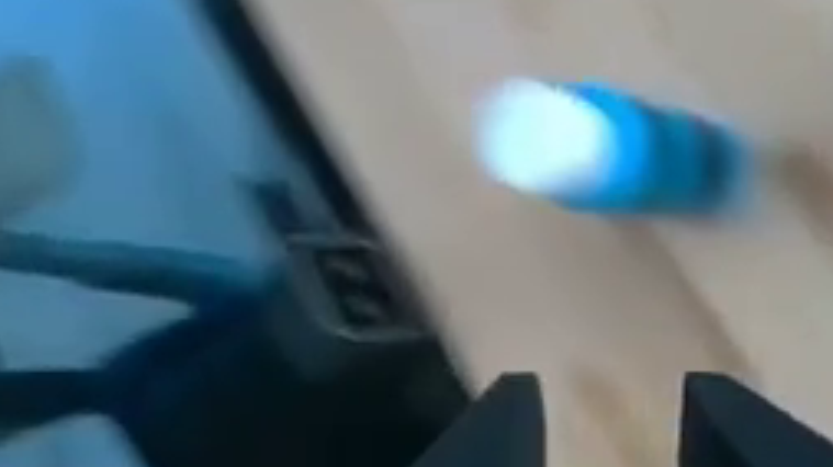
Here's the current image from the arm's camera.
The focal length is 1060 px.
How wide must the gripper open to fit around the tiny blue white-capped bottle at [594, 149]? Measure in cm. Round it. Approx. 3 centimeters.
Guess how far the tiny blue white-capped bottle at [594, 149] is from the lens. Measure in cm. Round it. Approx. 27 centimeters.
